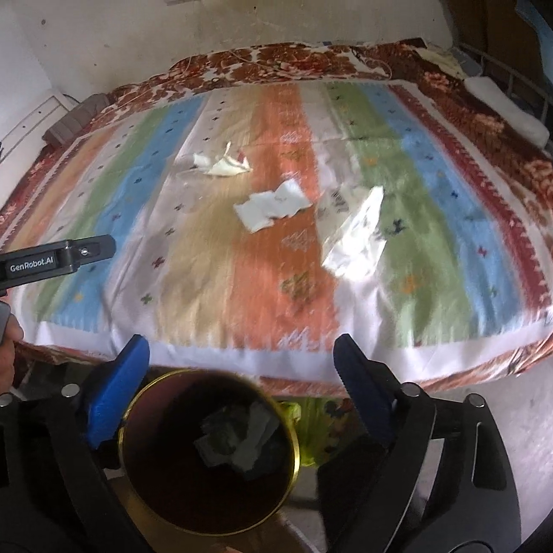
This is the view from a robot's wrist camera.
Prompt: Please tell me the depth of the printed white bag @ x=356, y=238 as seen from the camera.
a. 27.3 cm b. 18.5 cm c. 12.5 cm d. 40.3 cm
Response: a. 27.3 cm

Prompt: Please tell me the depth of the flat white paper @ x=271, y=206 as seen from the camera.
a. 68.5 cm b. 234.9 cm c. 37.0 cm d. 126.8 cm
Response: c. 37.0 cm

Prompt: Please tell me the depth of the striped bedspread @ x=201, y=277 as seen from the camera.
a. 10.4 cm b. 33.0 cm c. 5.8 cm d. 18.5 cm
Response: b. 33.0 cm

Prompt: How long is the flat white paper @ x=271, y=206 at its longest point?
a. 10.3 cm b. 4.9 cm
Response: a. 10.3 cm

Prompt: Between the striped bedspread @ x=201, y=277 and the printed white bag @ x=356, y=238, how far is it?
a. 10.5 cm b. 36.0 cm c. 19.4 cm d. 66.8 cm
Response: c. 19.4 cm

